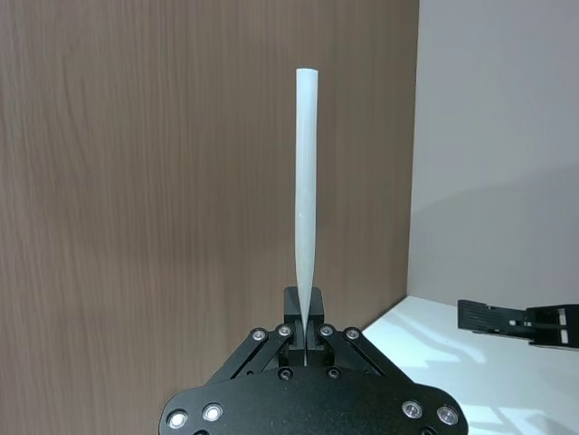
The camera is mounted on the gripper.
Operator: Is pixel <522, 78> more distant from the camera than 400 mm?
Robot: Yes
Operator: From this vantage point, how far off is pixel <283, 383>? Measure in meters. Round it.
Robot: Depth: 0.10 m.
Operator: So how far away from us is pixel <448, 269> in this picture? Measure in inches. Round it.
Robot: 31 in or so.
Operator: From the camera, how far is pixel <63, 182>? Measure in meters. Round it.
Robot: 0.25 m.
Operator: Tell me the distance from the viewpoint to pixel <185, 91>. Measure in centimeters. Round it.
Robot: Depth: 33 cm.
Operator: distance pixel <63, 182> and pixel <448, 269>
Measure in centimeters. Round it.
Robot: Straight line: 76 cm.
